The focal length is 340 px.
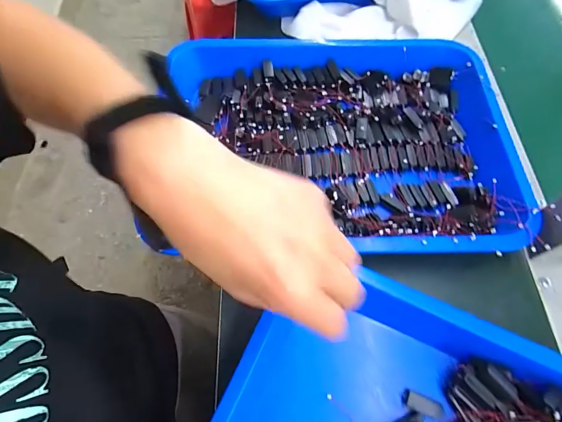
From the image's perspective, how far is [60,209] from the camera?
1125 mm

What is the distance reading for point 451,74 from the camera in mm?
402

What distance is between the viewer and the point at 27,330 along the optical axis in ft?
0.72

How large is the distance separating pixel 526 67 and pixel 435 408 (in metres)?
0.65

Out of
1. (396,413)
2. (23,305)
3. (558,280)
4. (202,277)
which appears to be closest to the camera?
(23,305)

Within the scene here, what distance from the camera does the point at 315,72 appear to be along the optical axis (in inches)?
16.31

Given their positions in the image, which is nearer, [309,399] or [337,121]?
[309,399]

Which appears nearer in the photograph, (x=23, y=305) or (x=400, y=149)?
(x=23, y=305)

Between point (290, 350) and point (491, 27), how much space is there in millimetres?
647

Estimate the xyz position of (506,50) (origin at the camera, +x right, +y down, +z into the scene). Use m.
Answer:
(0.410, -0.291, 0.617)

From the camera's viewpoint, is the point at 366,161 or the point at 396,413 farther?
the point at 366,161

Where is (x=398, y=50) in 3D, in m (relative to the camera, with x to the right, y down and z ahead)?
(0.139, -0.190, 0.402)

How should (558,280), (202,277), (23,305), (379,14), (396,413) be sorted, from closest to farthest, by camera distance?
(23,305) → (396,413) → (558,280) → (379,14) → (202,277)

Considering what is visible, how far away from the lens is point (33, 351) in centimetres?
21.4

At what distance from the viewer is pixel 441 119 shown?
1.237ft

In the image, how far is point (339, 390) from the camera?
29.0 cm

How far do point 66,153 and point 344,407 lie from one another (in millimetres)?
1307

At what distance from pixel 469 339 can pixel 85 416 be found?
297 millimetres

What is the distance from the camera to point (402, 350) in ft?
0.97

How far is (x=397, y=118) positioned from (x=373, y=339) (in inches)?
9.34

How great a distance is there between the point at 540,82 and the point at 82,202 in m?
1.27

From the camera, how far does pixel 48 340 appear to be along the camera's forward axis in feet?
0.76

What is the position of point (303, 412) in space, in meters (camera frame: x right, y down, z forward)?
(0.019, 0.170, 0.286)
